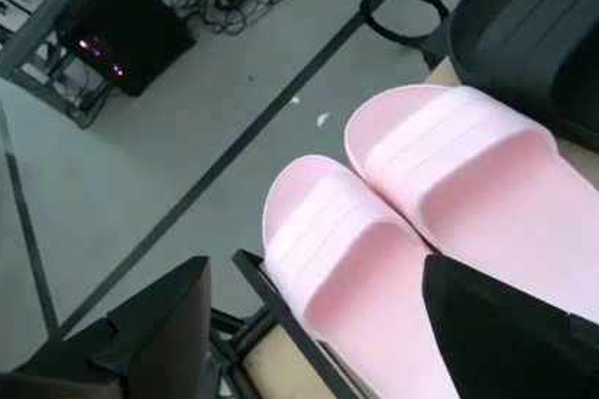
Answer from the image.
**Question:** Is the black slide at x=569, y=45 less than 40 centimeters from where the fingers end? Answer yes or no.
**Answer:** yes

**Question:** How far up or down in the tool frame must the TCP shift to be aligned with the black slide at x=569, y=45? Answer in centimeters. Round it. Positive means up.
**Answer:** 4

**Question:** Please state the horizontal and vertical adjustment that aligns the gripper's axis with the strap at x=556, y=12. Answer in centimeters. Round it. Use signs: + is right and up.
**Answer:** (16, 6)

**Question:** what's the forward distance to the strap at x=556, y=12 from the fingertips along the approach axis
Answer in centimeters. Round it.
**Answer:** 21

